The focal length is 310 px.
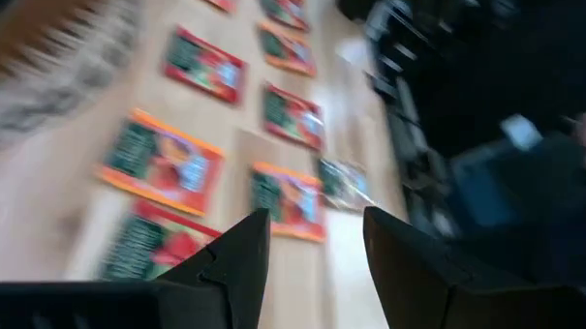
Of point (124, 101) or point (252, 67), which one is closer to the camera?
point (124, 101)

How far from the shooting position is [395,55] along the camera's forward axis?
0.734m

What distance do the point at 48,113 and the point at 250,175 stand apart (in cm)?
14.8

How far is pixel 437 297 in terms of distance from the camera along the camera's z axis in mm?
63

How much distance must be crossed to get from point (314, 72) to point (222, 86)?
0.523 ft

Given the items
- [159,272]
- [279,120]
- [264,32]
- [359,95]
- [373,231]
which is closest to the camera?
[373,231]

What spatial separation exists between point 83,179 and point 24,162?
0.031 metres

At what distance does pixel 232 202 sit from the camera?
0.252m

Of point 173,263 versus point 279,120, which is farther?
point 279,120

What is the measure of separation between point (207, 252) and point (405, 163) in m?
0.374

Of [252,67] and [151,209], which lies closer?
[151,209]

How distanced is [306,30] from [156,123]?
0.975ft

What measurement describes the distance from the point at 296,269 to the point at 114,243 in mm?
138

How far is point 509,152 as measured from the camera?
4.313 ft

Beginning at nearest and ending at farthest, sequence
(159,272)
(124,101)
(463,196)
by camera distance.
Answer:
(159,272) < (124,101) < (463,196)

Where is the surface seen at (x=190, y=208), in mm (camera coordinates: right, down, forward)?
(-74, 32, 225)

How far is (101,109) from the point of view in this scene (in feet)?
0.727

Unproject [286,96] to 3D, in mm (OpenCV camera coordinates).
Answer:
(-8, -77, 356)

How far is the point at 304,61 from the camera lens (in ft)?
1.350

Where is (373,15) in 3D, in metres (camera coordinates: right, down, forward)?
(0.148, -0.273, 0.577)

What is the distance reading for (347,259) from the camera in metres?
0.297

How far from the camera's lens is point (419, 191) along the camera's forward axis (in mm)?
387

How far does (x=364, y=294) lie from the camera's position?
0.953 ft
